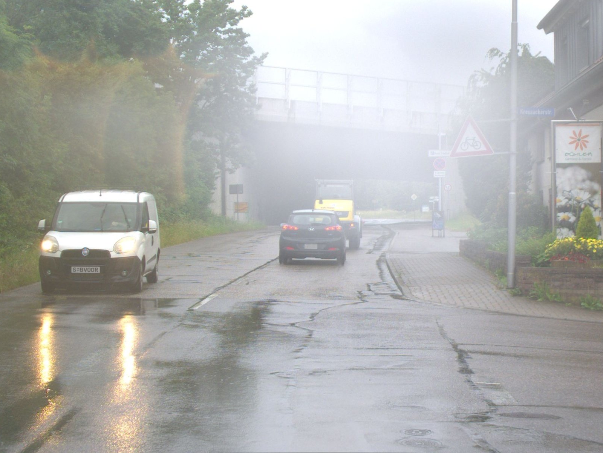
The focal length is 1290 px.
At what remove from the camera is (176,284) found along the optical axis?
2389 cm

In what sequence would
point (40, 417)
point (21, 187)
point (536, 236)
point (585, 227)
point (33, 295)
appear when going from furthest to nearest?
point (21, 187) > point (536, 236) > point (585, 227) > point (33, 295) > point (40, 417)

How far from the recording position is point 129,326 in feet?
71.1

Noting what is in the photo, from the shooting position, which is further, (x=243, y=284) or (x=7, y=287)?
(x=243, y=284)

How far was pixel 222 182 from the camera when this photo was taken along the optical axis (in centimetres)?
7344

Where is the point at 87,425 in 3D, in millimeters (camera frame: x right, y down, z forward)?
(-1467, 1353, 8871)

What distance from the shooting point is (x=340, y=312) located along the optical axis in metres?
18.0

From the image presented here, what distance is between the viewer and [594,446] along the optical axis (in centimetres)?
843

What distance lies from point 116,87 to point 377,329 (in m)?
35.0

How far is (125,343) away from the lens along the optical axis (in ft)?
71.4

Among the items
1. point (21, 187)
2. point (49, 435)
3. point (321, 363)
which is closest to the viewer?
point (49, 435)

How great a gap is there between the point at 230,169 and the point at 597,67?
153 ft

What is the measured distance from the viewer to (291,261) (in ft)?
110

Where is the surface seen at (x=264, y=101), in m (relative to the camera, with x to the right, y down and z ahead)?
(-2.26, -7.49, 78.02)

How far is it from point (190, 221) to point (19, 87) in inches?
1147

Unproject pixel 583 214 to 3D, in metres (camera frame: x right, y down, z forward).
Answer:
(5.27, -0.22, 24.13)

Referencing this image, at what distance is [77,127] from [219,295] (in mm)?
21548

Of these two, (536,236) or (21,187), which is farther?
(21,187)

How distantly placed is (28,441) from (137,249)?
45.4 feet

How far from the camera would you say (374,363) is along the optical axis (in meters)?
12.4

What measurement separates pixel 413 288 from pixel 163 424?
48.3 feet

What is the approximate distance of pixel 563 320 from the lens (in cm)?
1889

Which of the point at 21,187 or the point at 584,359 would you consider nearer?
the point at 584,359
